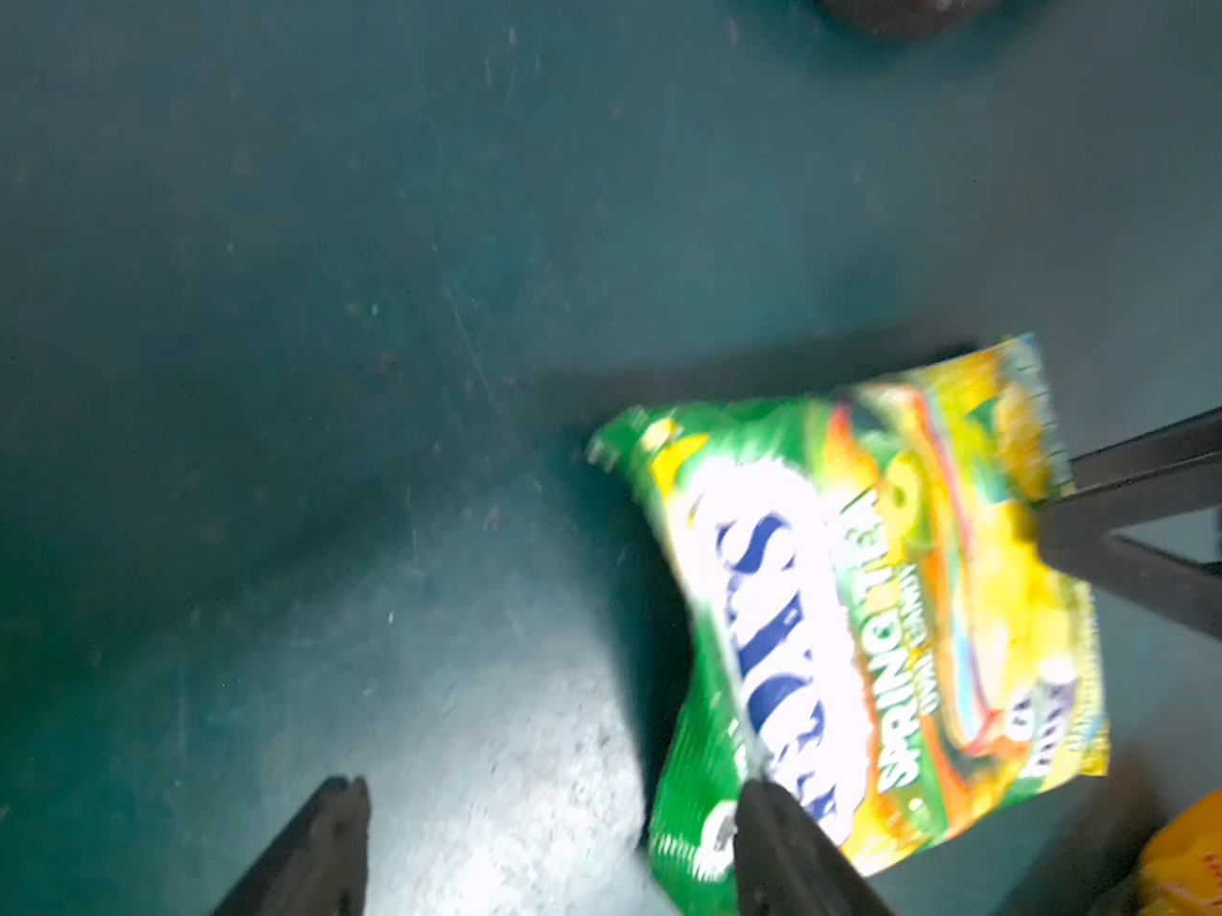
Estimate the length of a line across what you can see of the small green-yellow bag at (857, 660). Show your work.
Real size ~ 10.8 cm
Edge pixels: (808, 395), (895, 865)
Apparent size = sqrt((895 - 808)**2 + (865 - 395)**2) = 478 px
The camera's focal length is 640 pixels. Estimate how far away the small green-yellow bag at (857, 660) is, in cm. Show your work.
Depth = focal length * real size / apparent size = 640 * 10.8 / 478 = 14.5 cm
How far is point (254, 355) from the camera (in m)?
0.125
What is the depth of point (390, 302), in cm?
13.5
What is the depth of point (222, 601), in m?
0.123
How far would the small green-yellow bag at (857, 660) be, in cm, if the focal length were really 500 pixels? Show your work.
Depth = focal length * real size / apparent size = 500 * 10.8 / 478 = 11.3 cm
